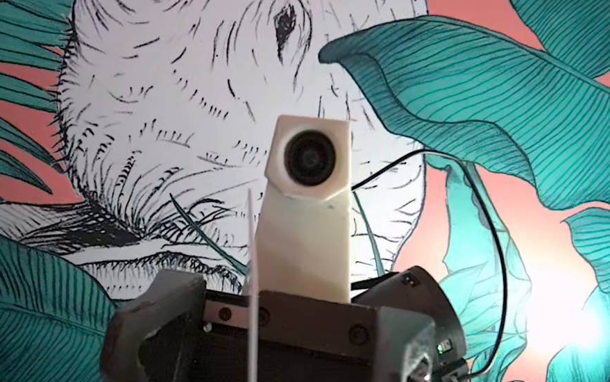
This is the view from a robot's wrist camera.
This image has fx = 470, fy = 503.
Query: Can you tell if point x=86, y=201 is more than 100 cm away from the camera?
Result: No
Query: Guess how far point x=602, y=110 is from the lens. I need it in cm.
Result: The camera is 69.8 cm from point x=602, y=110.
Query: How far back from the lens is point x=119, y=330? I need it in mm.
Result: 118 mm or so.
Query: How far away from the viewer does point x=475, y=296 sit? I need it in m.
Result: Depth: 0.701 m.
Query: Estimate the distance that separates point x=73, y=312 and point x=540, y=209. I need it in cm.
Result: That's roughly 65.5 cm.
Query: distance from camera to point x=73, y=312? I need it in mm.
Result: About 577 mm.
